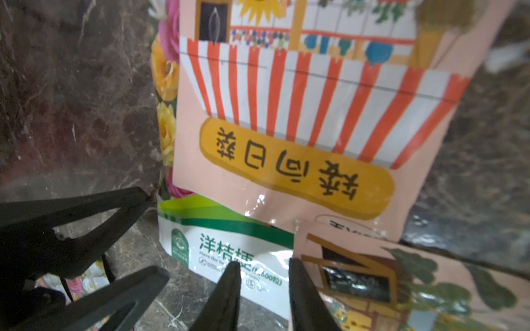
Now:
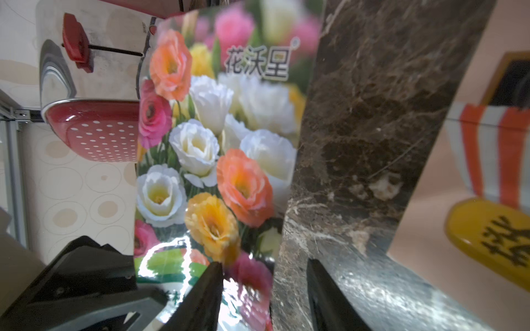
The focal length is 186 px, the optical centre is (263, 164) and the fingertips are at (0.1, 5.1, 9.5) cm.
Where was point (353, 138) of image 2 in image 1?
[140, 107]
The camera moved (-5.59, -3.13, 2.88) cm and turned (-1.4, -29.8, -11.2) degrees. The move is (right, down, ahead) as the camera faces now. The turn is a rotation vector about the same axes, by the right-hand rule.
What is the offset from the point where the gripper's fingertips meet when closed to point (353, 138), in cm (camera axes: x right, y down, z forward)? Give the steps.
Match in image 1: (140, 107)
Lens distortion: small
With the camera's turn undone = (140, 107) rotated by (1.4, 29.8, 11.2) degrees = (261, 100)
Parallax in x = 261 − 353 = -92 px
Pixels from centre = 261 − 263 = -2 px
Depth = (focal length × move right − pixels from centre × move ahead) / parallax = (186 × (-5.59) − (-2) × 2.88) / (-92) = (-1039.74 − (-5.76)) / (-92) = -1033.98 / (-92) = 11.2 cm
Right of the camera ≈ 5.4 cm
Down from the camera ≈ -1.4 cm
From the fingertips = (right, down, depth) − fingertips = (5.4, -1.4, 11.2) − (0.1, 5.1, 9.5) = (5.3, -6.5, 1.7) cm
Would the fingertips close on that exact spot? no
